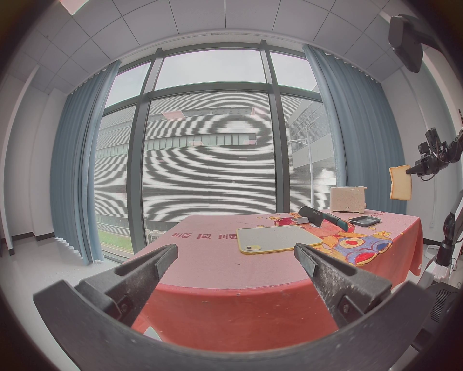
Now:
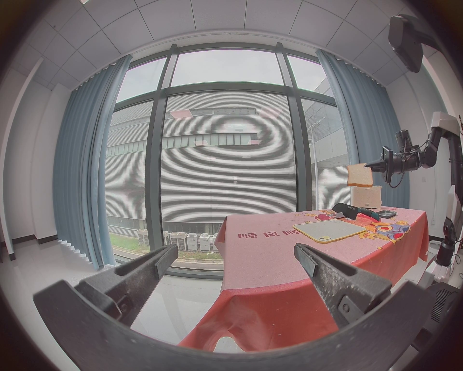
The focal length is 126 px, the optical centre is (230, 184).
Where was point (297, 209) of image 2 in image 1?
[276, 211]
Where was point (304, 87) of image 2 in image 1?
[291, 84]
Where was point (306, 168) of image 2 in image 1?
[284, 169]
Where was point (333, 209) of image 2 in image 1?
[299, 212]
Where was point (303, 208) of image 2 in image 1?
[281, 210]
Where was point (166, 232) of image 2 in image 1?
[147, 231]
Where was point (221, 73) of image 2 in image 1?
[202, 75]
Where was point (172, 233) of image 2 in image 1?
[154, 231]
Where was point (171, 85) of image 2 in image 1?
[155, 88]
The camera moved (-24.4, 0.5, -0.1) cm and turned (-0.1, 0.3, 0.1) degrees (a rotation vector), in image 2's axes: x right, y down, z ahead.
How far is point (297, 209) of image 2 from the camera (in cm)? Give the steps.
Match in image 1: (276, 211)
Lens distortion: too large to triangulate
Estimated depth ≈ 120.8 cm
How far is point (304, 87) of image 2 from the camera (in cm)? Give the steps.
Match in image 1: (291, 84)
Lens distortion: too large to triangulate
Estimated depth ≈ 120.6 cm
